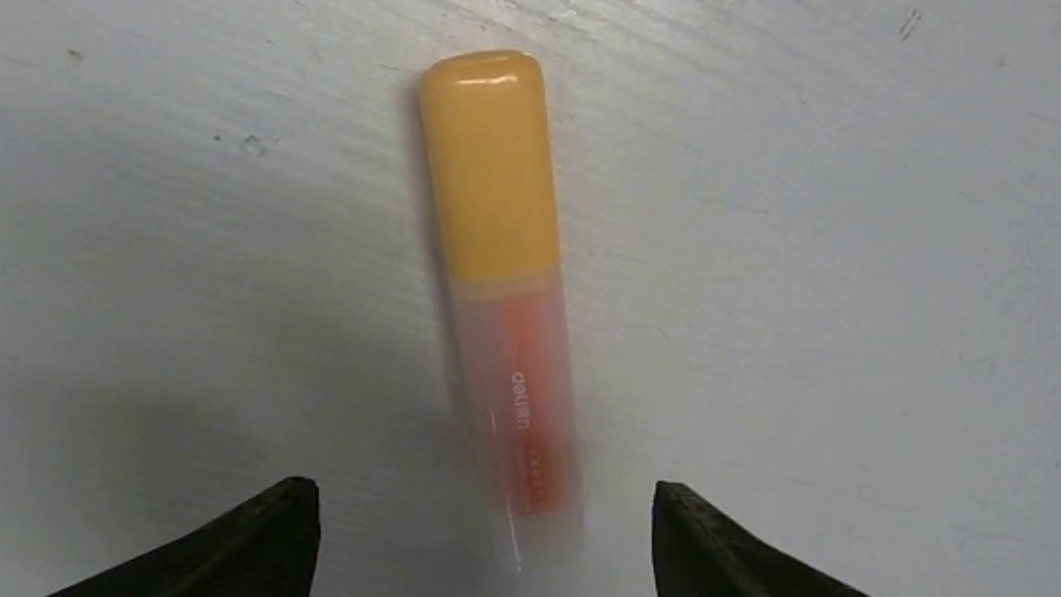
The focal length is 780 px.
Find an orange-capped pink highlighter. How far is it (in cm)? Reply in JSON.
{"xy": [487, 129], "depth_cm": 14.5}
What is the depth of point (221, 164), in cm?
15.4
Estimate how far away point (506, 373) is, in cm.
16.7
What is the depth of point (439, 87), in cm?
14.3
